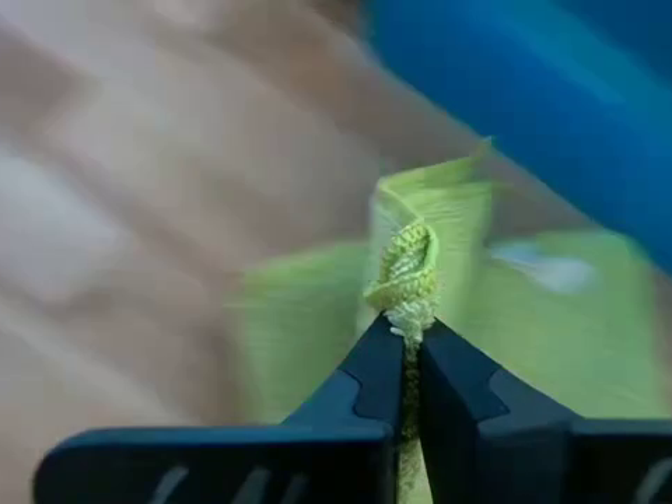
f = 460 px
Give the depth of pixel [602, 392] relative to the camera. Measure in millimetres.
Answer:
198 mm.
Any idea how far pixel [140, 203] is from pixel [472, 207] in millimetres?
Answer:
145 mm.
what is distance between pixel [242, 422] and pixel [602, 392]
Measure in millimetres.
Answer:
159 mm.
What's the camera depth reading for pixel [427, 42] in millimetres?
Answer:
187 mm.
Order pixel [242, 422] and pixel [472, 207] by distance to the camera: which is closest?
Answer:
Pixel [242, 422].
